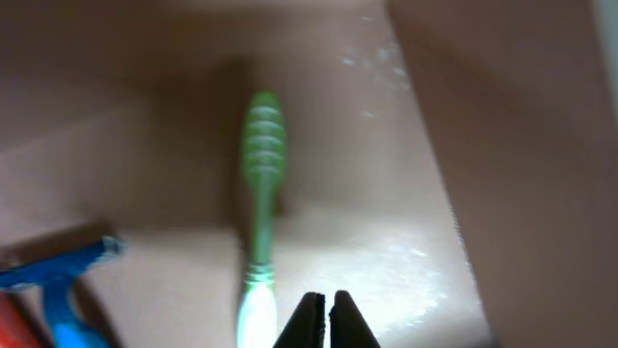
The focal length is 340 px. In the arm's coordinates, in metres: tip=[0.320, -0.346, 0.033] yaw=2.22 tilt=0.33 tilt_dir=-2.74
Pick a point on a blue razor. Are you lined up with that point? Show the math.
Blue razor: pixel (51, 273)
Spot straight below the gripper: (308, 260)
Offset right in the picture: about -0.090 m
Offset up in the picture: about 0.001 m
Picture right, in the arm's axes = (cos(yaw), sin(yaw)) = (cos(2.22), sin(2.22)) = (-0.605, 0.797)
Picture up, in the arm's axes = (-sin(yaw), cos(yaw)) = (-0.797, -0.605)
Move = offset right * picture right + offset up * picture up = -0.090 * (-0.605, 0.797) + 0.001 * (-0.797, -0.605) = (0.054, -0.072) m
New position = tip + move = (0.320, -0.346) + (0.054, -0.072) = (0.374, -0.418) m
Length of the move = sqrt(0.054^2 + (-0.072)^2) = 0.090 m
Lined up (within 0.02 m)? 0.090 >= 0.02, so no
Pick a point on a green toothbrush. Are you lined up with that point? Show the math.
Green toothbrush: pixel (262, 156)
Spot straight below the gripper: (308, 260)
Offset right in the picture: about -0.016 m
Offset up in the picture: about 0.042 m
Picture right, in the arm's axes = (cos(yaw), sin(yaw)) = (cos(2.22), sin(2.22)) = (-0.605, 0.797)
Picture up, in the arm's axes = (-sin(yaw), cos(yaw)) = (-0.797, -0.605)
Move = offset right * picture right + offset up * picture up = -0.016 * (-0.605, 0.797) + 0.042 * (-0.797, -0.605) = (-0.024, -0.038) m
New position = tip + move = (0.320, -0.346) + (-0.024, -0.038) = (0.296, -0.384) m
Length of the move = sqrt((-0.024)^2 + (-0.038)^2) = 0.045 m
Lined up (within 0.02 m)? 0.045 >= 0.02, so no
